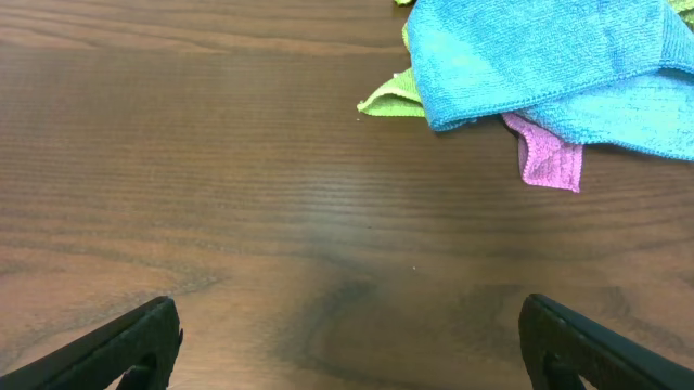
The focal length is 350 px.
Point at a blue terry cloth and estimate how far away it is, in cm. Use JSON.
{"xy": [512, 54], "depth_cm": 20.9}
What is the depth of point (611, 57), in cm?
19.5
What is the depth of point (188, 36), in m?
0.29
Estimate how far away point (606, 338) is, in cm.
6.8
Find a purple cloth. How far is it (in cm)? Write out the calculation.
Location: (550, 157)
Edge pixels: (526, 183), (550, 132)
Apparent span = √((550 - 526)² + (183 - 132)²) = 56 px
True span ≈ 3.4 cm
Distance = focal length × true span / apparent span = 350 × 3.4 / 56 = 21.2 cm
